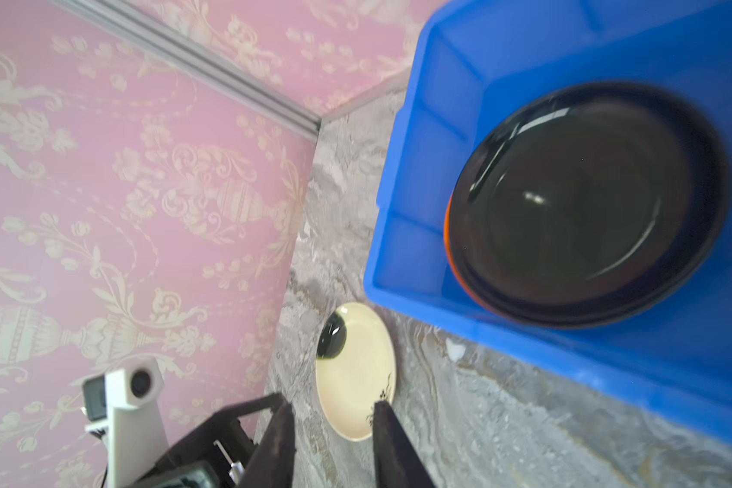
Input: Sideways direction to move the gripper toward the black plate near (589, 202)?
Output: Right
Input: Which way — left or right — should the gripper slide to avoid the orange plate near (447, 230)?
Output: Left
